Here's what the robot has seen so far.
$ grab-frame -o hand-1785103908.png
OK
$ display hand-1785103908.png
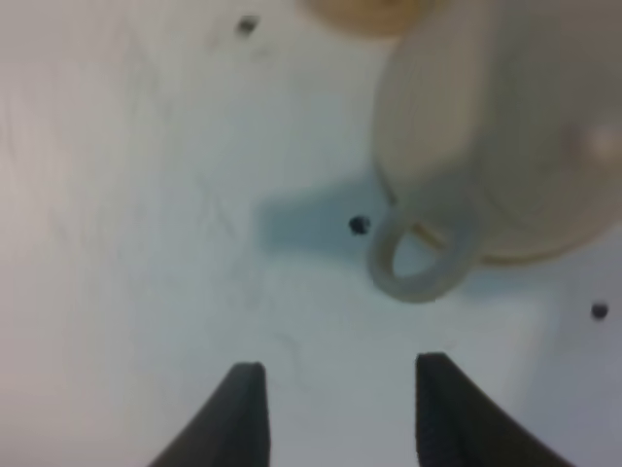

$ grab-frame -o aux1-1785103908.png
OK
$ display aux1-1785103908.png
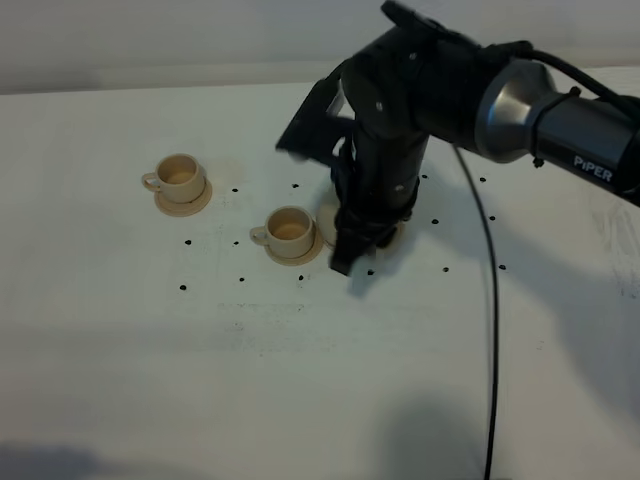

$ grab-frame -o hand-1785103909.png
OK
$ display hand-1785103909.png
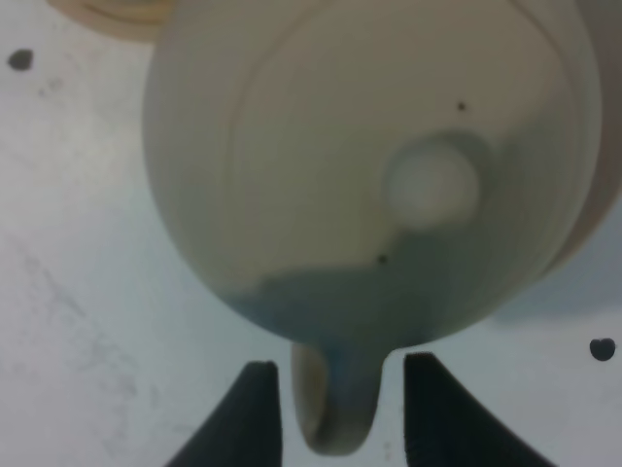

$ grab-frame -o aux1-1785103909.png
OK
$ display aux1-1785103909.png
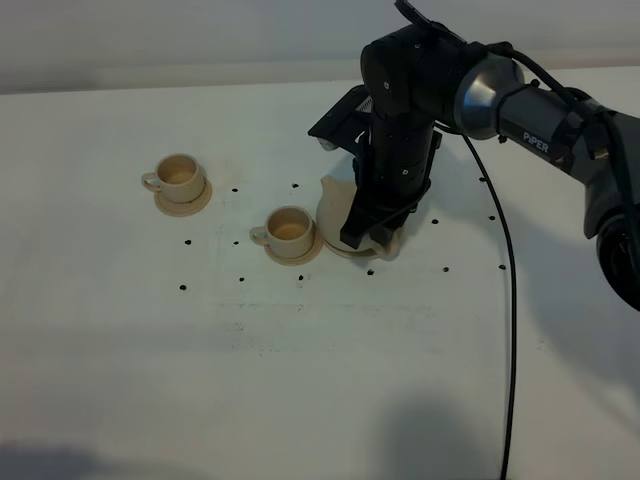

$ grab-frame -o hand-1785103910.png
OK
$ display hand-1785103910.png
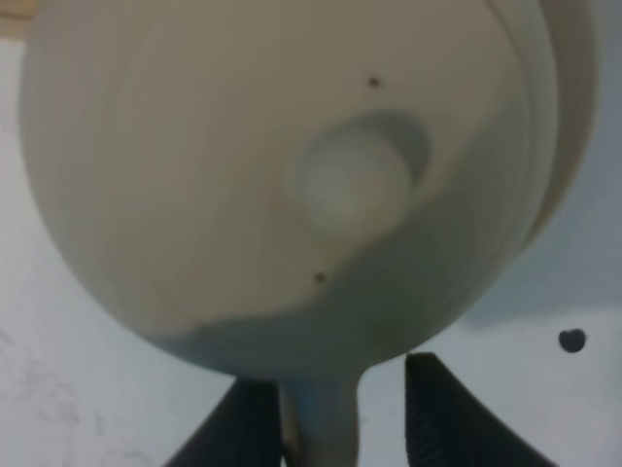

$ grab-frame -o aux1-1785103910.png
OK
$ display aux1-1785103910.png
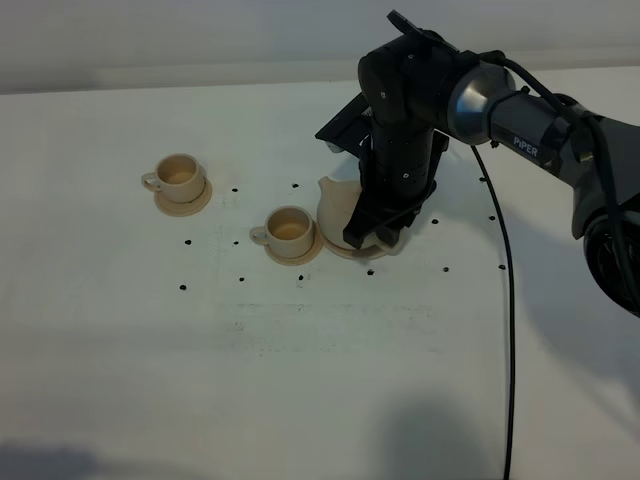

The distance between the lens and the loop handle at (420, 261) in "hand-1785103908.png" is 23 centimetres.
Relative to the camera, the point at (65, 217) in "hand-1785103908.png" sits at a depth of 21 centimetres.
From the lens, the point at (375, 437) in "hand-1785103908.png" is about 25 centimetres away.
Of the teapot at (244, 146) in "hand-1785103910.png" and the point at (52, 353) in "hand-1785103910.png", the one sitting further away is the point at (52, 353) in "hand-1785103910.png".
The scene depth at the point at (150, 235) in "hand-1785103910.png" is 9 centimetres.
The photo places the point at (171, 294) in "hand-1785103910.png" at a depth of 9 centimetres.
